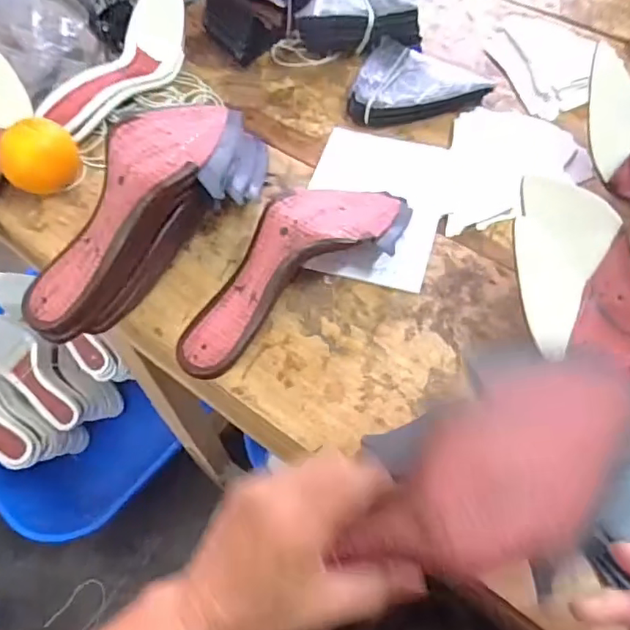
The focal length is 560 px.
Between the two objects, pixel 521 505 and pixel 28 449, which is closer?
pixel 521 505

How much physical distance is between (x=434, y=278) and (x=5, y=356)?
883 mm

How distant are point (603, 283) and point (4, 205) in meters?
0.556

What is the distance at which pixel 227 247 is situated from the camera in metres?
0.515

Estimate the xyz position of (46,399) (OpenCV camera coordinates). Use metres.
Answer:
(-0.502, 0.158, 1.049)

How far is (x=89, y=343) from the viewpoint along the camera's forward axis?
108.1 centimetres

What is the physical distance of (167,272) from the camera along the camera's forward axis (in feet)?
1.648

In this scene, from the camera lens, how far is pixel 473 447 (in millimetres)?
271

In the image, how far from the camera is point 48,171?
0.543m

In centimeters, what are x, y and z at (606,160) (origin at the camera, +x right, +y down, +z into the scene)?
(26.8, -14.2, 51.6)

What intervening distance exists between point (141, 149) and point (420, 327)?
0.869ft

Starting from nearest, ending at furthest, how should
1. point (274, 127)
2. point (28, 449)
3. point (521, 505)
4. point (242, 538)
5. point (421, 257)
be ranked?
point (521, 505) < point (242, 538) < point (421, 257) < point (274, 127) < point (28, 449)

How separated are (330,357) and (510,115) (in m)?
0.336

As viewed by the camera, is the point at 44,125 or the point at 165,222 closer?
the point at 165,222

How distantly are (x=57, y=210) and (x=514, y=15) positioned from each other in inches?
22.53

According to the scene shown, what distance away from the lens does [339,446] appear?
412mm

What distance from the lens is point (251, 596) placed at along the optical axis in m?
0.290

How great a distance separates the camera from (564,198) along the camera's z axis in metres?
0.466

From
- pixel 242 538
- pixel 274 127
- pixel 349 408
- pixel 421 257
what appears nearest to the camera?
pixel 242 538

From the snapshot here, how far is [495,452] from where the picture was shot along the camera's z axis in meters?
0.271

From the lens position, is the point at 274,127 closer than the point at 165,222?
No

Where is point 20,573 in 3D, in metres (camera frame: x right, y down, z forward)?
(-0.534, 0.470, 1.018)

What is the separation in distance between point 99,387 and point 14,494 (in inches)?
9.65
